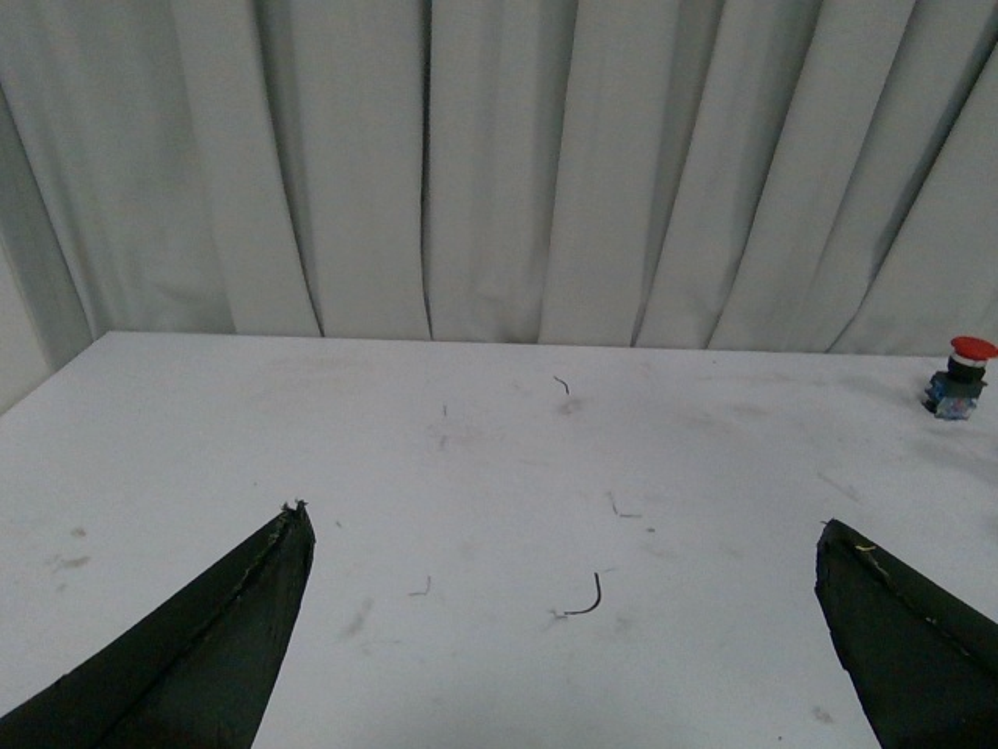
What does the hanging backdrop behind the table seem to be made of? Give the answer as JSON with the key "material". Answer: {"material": "fabric"}
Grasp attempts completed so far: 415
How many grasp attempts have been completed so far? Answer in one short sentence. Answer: So far, 415 grasp attempts have been completed.
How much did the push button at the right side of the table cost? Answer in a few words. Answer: Can't tell from the photo.
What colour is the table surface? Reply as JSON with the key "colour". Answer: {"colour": "white"}
In camera terms, does the TCP go up or down to point at the small curled dark scrap located at (599, 595)? Answer: down
Should the hand be moved left or right to match up with the small curled dark scrap located at (599, 595)? Answer: right
